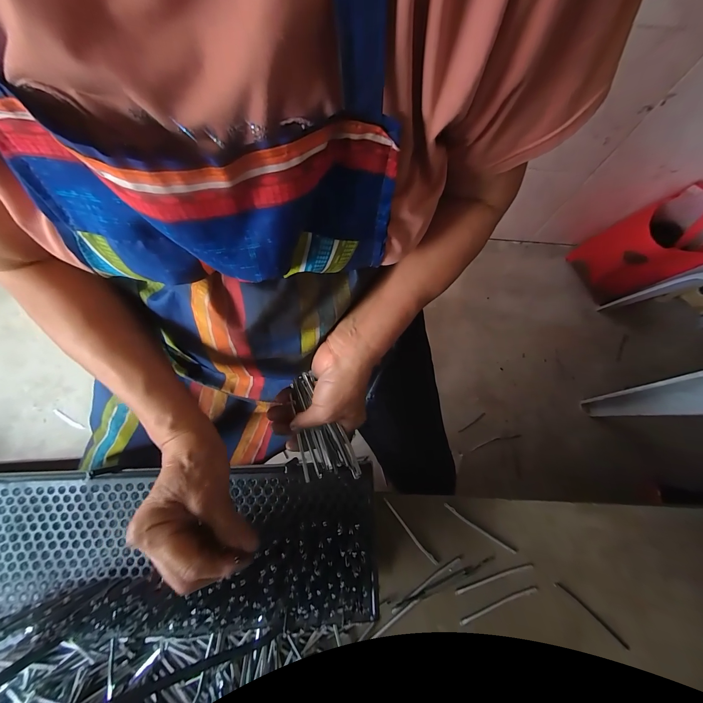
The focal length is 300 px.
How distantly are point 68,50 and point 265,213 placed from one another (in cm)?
8.1

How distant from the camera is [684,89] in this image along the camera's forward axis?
593mm

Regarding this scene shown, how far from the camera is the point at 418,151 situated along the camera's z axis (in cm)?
18.3

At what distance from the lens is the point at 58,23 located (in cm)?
10.1

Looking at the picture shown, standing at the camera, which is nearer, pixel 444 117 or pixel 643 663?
pixel 444 117

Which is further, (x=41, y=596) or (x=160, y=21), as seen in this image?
(x=41, y=596)

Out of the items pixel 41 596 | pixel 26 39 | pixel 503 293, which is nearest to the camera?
pixel 26 39

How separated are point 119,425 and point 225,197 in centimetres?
42.7

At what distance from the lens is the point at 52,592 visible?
30.1 cm

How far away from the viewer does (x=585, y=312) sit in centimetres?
101.6

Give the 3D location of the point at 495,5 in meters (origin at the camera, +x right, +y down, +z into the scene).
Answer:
(0.059, -0.142, 0.125)

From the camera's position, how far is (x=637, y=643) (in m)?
0.380

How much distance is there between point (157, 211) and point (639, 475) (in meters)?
1.271

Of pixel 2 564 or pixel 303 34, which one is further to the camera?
pixel 2 564

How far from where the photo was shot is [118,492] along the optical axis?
0.330m

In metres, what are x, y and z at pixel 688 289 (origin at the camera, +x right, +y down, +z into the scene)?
(1.119, -0.205, 1.010)

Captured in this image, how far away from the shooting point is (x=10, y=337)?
0.984 metres

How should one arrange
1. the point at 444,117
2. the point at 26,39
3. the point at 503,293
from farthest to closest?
1. the point at 503,293
2. the point at 444,117
3. the point at 26,39

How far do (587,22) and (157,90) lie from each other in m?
0.214

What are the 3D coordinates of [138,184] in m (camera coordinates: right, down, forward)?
(-0.090, -0.070, 0.128)

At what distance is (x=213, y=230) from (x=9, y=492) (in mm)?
405

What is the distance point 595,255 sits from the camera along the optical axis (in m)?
0.915

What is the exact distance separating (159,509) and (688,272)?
1.177 m
